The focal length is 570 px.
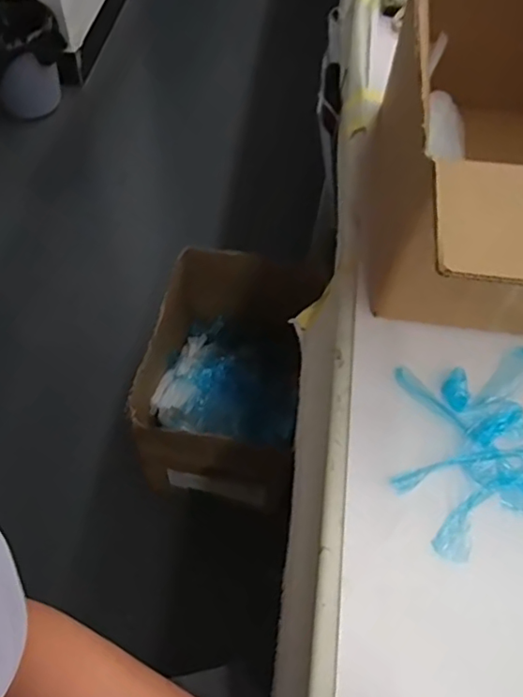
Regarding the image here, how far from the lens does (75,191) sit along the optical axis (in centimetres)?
214.4

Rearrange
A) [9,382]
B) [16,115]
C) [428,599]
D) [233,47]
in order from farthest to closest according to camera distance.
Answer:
[233,47] > [16,115] > [9,382] > [428,599]

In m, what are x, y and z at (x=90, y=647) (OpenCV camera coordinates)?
(-0.113, 0.198, 0.347)

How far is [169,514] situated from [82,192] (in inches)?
55.78

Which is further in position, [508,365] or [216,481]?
[216,481]

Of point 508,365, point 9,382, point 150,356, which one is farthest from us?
point 9,382

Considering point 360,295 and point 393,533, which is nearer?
point 393,533

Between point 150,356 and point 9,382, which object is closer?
point 150,356

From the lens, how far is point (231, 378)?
1173 mm

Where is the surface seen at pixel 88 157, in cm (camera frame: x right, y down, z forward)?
(-63.9, -68.6, 211.8)

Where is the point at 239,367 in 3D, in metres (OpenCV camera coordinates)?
(-0.048, 0.044, 1.171)

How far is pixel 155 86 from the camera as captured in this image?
2101 millimetres

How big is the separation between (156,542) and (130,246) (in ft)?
3.933

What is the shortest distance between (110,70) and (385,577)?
213.5 centimetres

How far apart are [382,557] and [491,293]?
0.879ft

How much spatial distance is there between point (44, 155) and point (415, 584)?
79.79 inches

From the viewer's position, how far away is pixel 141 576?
1.179 meters

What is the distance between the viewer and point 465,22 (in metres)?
0.737

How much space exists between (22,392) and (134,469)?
1.312 feet

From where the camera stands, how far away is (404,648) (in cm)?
43.5

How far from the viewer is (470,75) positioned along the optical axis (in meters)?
0.783

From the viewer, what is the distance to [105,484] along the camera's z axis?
47.64 inches

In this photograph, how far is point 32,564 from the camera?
1.194 m
